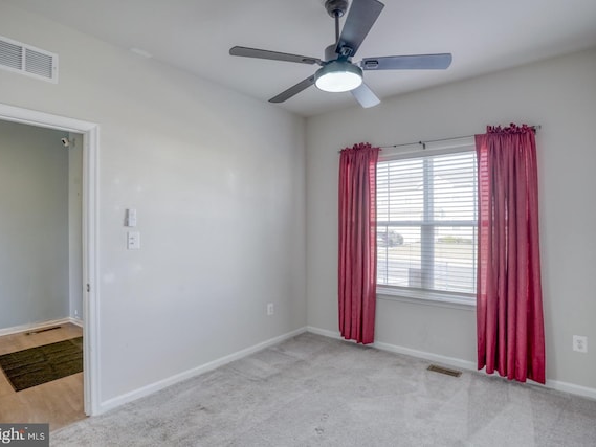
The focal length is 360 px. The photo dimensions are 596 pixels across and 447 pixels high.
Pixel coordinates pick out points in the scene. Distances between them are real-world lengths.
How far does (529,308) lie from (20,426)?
373 cm

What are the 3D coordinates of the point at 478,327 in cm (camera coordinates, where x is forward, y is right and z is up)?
(304, 157, -90)

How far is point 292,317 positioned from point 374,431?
2033 millimetres

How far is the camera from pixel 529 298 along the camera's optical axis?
2.78 metres

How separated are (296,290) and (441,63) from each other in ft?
9.62

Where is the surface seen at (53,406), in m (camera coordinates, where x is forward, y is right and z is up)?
(2.64, -1.75, -1.32)

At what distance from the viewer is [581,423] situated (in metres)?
2.26

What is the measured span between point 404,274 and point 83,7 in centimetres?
331

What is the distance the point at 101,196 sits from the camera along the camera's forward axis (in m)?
2.59

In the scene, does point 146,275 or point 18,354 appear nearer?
point 146,275

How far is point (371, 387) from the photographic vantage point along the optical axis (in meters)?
2.83

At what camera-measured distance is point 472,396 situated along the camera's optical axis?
8.69ft

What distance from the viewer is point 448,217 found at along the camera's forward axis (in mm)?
3300

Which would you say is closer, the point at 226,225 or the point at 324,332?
the point at 226,225

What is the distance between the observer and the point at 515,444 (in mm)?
2073

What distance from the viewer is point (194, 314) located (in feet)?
10.4

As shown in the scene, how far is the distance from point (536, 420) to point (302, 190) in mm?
3064

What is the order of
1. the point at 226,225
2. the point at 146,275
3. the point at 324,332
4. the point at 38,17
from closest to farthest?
the point at 38,17
the point at 146,275
the point at 226,225
the point at 324,332

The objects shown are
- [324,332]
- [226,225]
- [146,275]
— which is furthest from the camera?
[324,332]

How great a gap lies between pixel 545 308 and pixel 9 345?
5235 mm

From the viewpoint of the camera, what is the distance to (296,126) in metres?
4.27

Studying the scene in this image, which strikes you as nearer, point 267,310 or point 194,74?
point 194,74

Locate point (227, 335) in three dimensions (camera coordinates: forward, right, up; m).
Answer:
(3.46, -0.67, -1.08)
